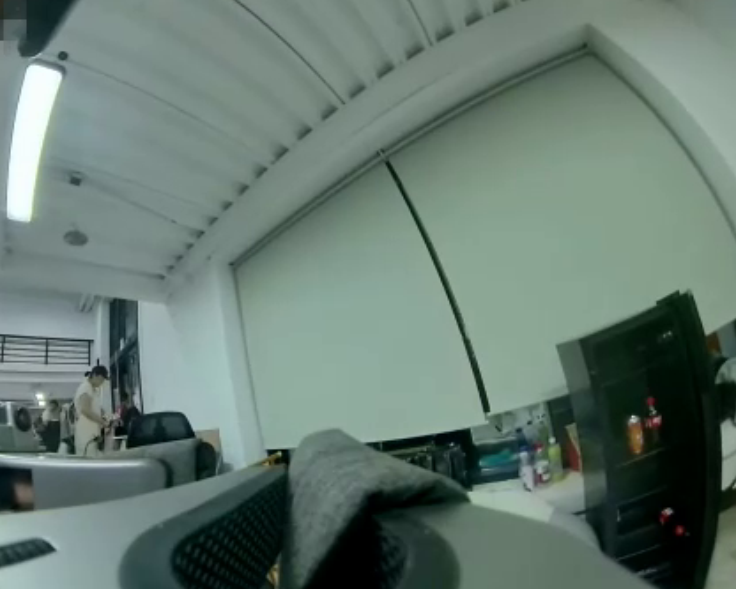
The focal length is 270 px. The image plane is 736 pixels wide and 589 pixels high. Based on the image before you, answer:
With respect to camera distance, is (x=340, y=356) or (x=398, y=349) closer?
(x=398, y=349)

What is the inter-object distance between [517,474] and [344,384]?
3.708ft

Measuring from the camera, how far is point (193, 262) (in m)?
2.354

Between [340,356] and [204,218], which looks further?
[204,218]

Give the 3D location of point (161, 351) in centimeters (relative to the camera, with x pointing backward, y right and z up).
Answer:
(-255.5, -247.5, -64.3)

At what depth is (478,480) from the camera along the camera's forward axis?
128.0 centimetres

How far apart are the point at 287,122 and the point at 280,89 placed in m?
0.261

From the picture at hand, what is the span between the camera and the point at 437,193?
1624 mm

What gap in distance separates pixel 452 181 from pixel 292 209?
1178 millimetres

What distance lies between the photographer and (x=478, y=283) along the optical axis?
4.713 feet

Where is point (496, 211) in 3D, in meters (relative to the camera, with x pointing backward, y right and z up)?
(-1.457, 0.702, 0.452)

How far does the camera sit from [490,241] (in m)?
1.446

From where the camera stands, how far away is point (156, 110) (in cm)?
117.5

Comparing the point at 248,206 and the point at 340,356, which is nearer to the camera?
the point at 340,356

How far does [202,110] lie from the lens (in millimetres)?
1346

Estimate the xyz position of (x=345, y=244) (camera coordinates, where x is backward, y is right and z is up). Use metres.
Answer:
(-1.849, -0.144, 0.341)

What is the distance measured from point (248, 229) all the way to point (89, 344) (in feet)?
19.563

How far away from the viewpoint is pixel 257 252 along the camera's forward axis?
2.273 m

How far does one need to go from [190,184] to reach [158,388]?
2505mm

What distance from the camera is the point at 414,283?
5.221 feet

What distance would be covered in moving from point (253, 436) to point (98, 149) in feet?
8.110
